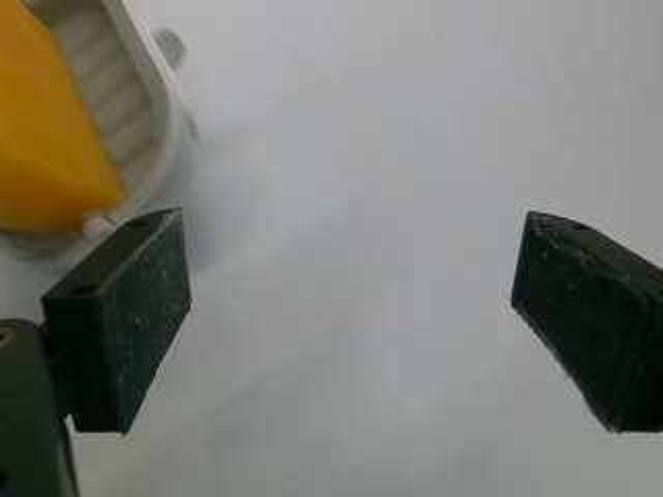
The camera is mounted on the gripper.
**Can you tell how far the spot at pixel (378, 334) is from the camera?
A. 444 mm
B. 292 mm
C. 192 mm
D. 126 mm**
C.

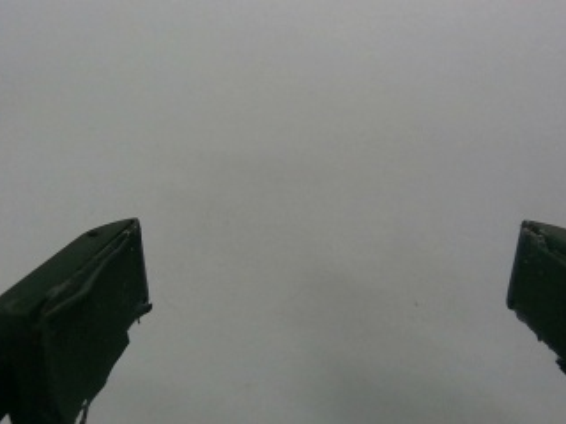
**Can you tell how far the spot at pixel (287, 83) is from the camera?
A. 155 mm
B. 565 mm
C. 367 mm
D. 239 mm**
D.

